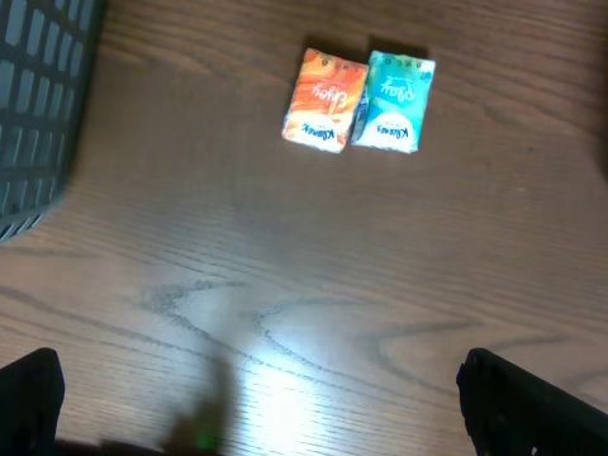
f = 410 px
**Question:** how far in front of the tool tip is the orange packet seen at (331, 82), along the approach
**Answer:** 27.8 cm

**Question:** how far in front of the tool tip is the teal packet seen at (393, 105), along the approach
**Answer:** 26.5 cm

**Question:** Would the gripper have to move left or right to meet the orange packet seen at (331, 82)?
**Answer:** right

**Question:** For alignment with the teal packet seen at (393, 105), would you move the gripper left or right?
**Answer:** right

